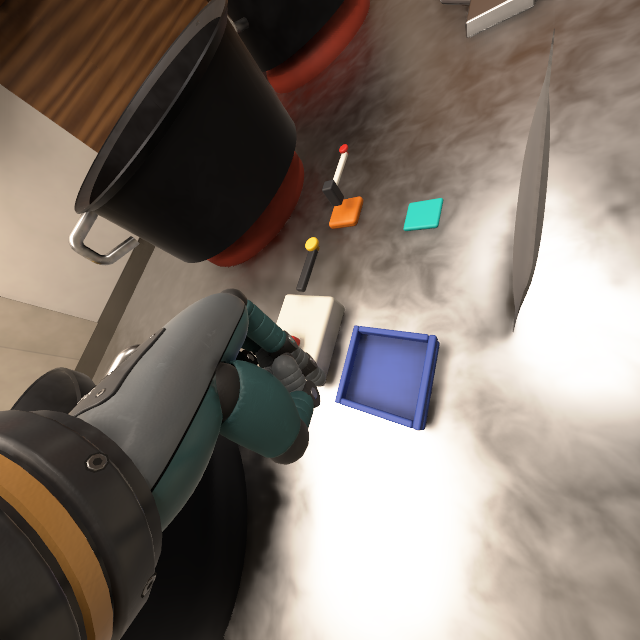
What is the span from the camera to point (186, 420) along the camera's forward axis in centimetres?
7.2

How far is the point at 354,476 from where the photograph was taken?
0.380m

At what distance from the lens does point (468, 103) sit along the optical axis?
19.81 inches

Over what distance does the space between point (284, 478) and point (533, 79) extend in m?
0.831

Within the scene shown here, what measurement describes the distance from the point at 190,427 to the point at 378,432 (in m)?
0.364

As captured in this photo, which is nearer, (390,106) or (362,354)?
(362,354)

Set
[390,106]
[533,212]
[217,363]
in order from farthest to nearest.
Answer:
[390,106] > [533,212] > [217,363]

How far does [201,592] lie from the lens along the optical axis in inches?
14.22

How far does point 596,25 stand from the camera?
419 mm

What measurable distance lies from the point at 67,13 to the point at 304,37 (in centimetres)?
102.1

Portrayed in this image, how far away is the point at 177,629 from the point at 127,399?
487 millimetres

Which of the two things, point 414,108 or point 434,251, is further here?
point 414,108

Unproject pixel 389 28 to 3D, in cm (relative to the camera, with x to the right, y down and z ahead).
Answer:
(20.7, -86.8, 74.8)

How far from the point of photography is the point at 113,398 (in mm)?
71

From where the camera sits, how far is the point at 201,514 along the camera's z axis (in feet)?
1.273

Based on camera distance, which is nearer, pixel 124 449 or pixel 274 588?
pixel 124 449

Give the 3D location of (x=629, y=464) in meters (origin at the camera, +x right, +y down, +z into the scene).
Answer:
(0.308, 0.144, 0.250)

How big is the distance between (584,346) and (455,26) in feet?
2.601

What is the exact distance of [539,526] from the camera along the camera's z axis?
26.7 centimetres

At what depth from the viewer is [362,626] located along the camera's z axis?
316 mm

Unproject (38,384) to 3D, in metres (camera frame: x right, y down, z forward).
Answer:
(-0.558, 0.128, 0.498)

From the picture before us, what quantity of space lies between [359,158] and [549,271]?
1.593 feet

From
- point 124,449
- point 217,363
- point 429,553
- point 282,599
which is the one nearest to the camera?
point 124,449
